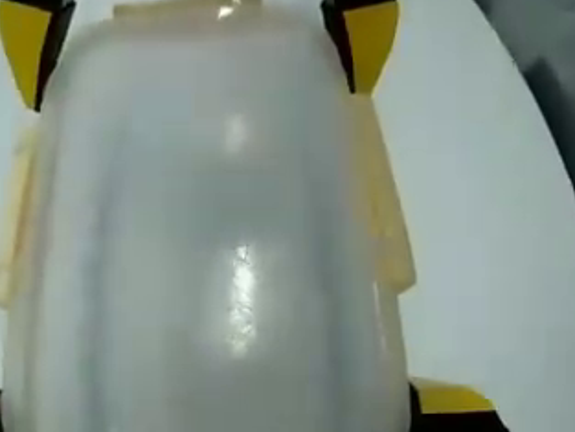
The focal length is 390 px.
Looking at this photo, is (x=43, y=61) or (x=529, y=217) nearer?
(x=43, y=61)

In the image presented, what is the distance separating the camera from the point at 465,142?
21.3 cm

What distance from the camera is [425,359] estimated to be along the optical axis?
16.4cm

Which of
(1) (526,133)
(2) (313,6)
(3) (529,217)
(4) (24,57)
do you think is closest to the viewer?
(4) (24,57)

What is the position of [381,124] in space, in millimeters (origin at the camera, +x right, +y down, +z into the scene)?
(54, -50, 211)

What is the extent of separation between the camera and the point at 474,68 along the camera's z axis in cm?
24.0

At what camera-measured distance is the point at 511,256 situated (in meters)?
0.187

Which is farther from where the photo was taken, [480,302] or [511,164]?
[511,164]

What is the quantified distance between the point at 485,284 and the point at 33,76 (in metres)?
0.220

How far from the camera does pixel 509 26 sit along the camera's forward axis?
0.908 feet

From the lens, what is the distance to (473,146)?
8.36 inches

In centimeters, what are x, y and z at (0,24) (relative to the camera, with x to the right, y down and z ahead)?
(-9.2, -6.5, 9.2)

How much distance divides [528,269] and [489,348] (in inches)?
2.00

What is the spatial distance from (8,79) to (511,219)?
1.085 ft

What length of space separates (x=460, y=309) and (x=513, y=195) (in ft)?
0.259

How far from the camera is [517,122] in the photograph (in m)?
0.226

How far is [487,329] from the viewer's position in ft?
0.562

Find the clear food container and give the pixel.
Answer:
(210,302)
